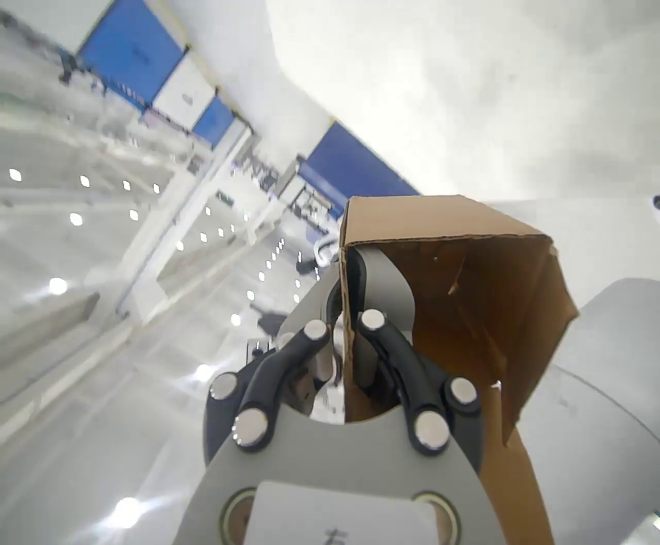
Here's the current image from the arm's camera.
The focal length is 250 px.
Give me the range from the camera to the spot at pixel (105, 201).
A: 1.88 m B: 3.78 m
B
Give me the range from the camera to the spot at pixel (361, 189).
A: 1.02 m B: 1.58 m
A
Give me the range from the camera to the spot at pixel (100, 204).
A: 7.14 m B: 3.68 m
B
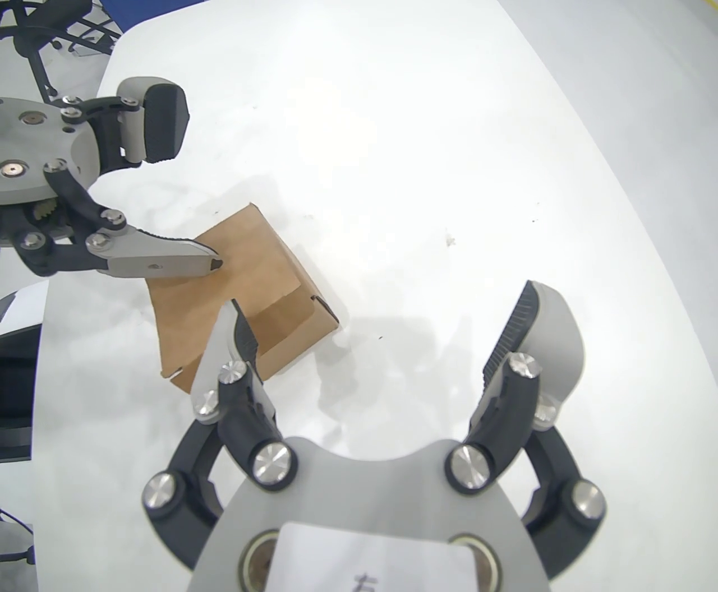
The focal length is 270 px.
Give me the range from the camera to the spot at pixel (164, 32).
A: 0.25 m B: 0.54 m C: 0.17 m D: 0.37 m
D
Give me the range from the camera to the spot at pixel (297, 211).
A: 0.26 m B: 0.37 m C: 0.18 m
A
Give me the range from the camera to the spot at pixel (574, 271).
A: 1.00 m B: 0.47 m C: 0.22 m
C
